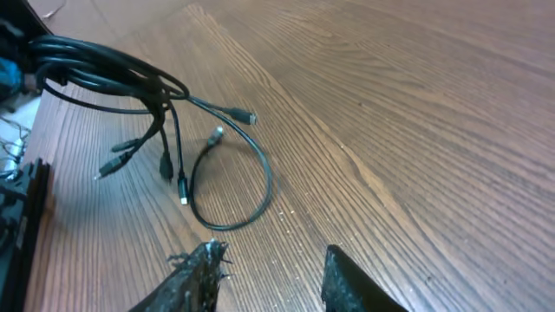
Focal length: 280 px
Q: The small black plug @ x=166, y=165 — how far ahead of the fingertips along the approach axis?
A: 24 cm
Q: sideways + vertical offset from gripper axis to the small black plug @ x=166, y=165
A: 14 cm left / 9 cm down
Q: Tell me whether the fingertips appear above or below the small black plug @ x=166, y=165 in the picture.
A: below
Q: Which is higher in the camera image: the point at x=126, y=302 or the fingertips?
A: the fingertips
